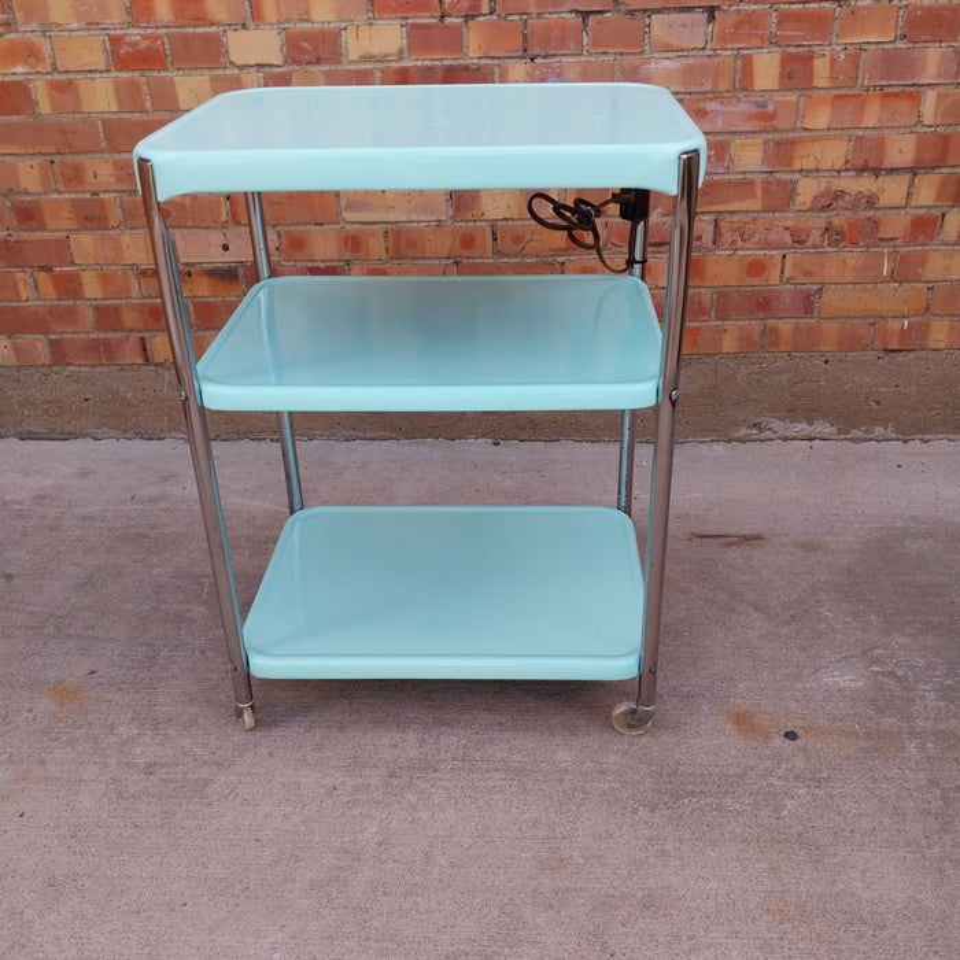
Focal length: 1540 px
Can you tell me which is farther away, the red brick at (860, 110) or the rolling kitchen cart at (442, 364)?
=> Probably the red brick.
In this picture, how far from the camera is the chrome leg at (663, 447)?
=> Roughly 1.77 m from the viewpoint.
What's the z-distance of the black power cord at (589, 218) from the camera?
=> Depth: 2.10 m.
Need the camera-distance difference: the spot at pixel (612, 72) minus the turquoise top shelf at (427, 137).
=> 0.70 m more distance.
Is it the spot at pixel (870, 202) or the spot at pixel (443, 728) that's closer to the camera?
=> I'd say the spot at pixel (443, 728).
